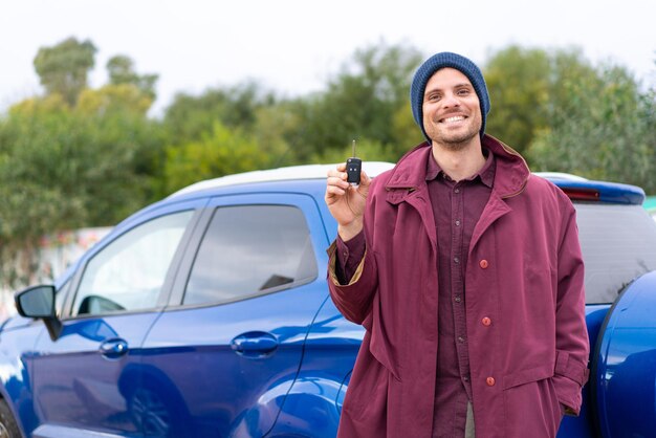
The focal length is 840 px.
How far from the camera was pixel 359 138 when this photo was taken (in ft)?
9.86

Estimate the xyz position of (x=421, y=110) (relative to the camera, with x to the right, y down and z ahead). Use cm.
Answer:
(29, -34, 259)

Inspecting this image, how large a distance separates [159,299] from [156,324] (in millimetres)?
171

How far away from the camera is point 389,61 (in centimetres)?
4059

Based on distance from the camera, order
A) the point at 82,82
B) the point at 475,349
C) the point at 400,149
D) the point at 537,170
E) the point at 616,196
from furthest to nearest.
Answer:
the point at 82,82 → the point at 400,149 → the point at 537,170 → the point at 616,196 → the point at 475,349

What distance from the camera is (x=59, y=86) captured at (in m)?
64.8

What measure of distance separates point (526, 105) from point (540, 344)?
3543 cm

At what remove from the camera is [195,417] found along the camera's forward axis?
348 cm

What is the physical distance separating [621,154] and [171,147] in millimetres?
19363

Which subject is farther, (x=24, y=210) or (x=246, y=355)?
(x=24, y=210)

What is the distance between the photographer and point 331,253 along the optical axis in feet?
8.12

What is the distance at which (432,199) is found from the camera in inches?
97.1

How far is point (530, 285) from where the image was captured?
91.2 inches

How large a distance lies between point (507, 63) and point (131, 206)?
2394 centimetres

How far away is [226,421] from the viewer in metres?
3.36

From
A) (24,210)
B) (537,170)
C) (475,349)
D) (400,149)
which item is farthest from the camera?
(400,149)

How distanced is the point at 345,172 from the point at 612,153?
8216 millimetres

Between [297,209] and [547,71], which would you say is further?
[547,71]

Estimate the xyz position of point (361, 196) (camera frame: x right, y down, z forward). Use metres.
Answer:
(0.10, -0.07, 2.53)

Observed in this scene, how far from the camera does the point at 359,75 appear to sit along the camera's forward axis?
4034 cm

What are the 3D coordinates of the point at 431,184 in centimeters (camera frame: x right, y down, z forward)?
(31, -10, 250)

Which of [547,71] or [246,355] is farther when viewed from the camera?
[547,71]

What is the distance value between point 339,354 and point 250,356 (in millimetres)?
452
